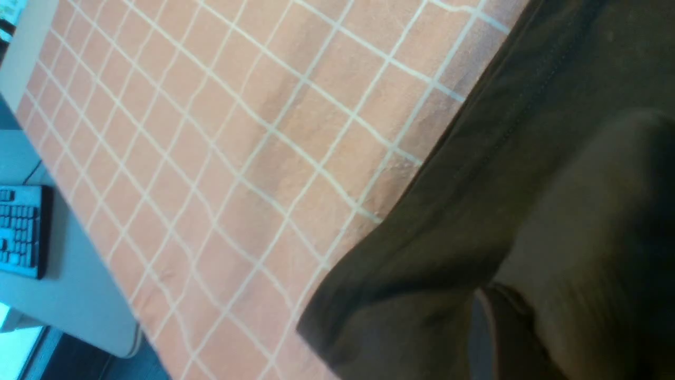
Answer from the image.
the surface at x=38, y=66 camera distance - 50 cm
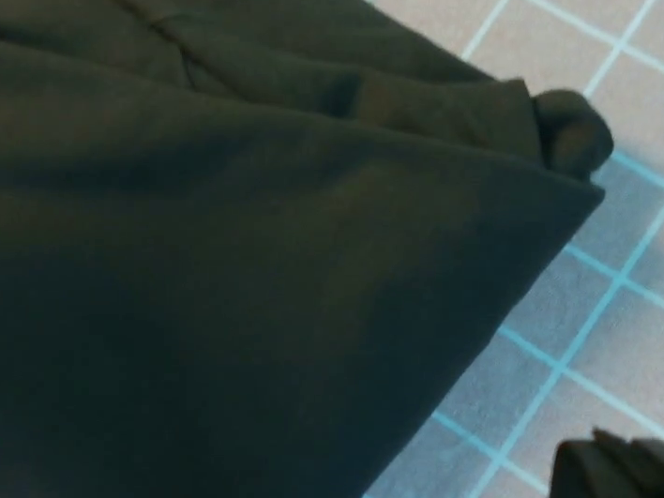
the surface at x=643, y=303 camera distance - 31 cm
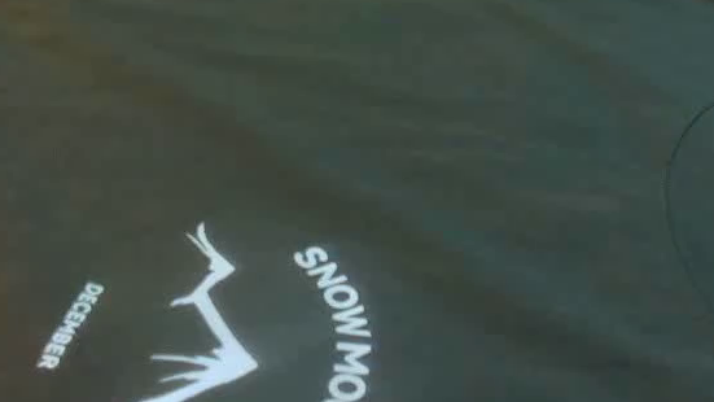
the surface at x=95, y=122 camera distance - 37 cm
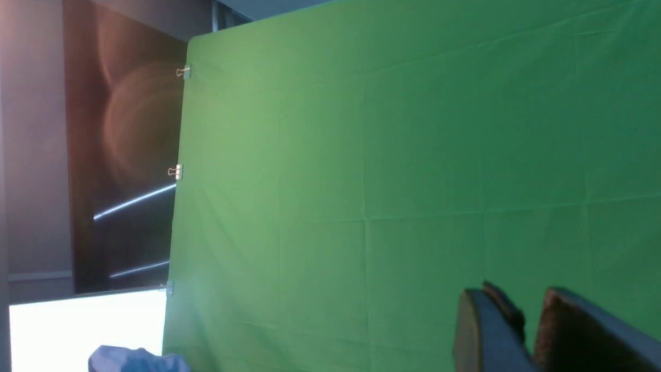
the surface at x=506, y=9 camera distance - 69 cm
